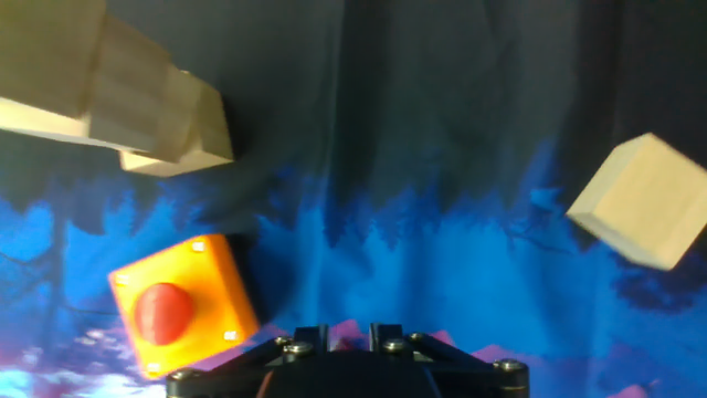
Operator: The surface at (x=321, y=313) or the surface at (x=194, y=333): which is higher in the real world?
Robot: The surface at (x=194, y=333).
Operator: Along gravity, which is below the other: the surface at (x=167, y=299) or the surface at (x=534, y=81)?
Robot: The surface at (x=534, y=81).
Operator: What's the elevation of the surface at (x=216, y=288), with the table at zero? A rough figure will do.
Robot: 6 centimetres.
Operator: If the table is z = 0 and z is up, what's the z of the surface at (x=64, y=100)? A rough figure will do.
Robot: 19 centimetres.
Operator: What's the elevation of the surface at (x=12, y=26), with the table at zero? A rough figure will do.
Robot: 23 centimetres.
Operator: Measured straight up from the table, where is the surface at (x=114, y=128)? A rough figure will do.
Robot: 16 centimetres.
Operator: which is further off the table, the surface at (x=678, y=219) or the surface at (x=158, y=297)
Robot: The surface at (x=158, y=297).
